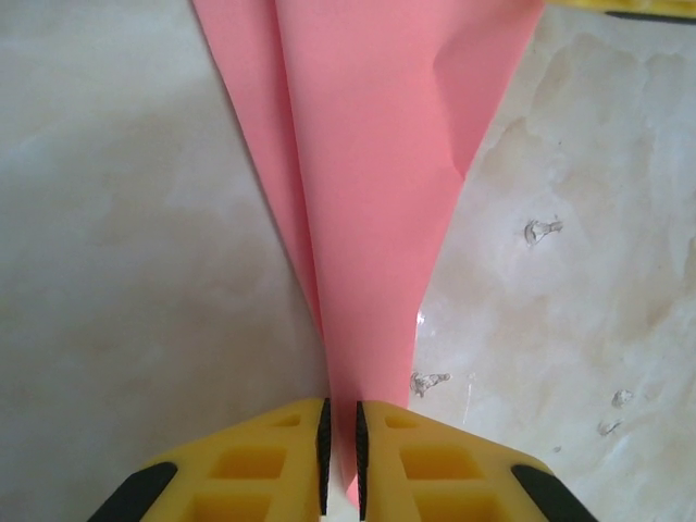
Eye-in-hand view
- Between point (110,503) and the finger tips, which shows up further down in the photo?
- Point (110,503).
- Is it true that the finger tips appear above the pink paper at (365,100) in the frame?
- No.
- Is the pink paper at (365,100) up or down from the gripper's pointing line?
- Up.
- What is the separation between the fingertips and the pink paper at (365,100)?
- ~2.7 inches.
